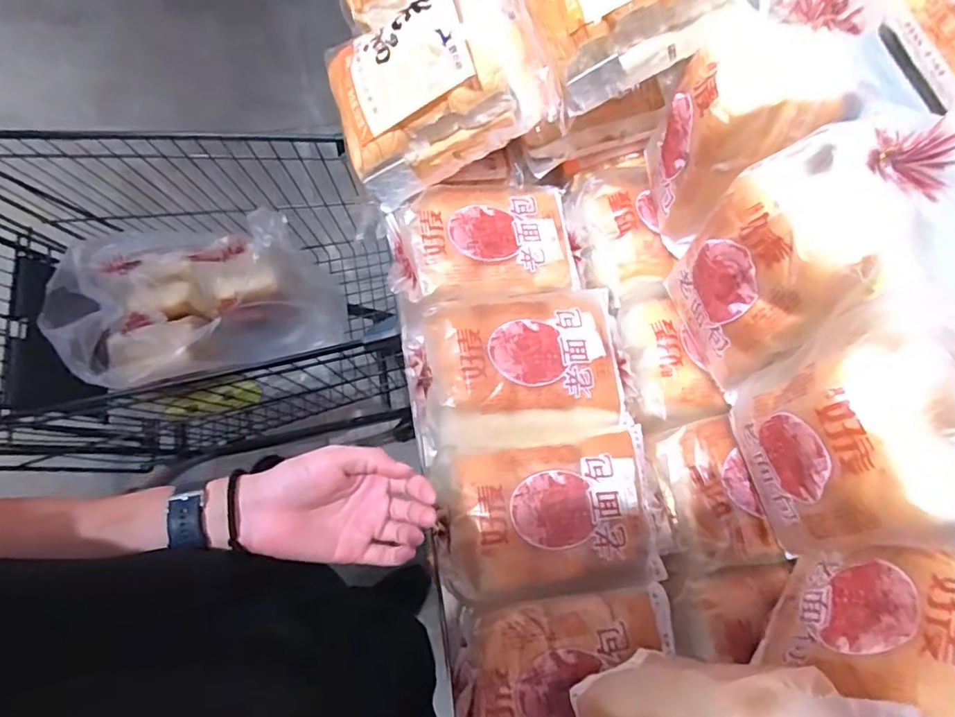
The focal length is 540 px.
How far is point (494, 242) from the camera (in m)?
0.55
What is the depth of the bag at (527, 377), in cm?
53.3
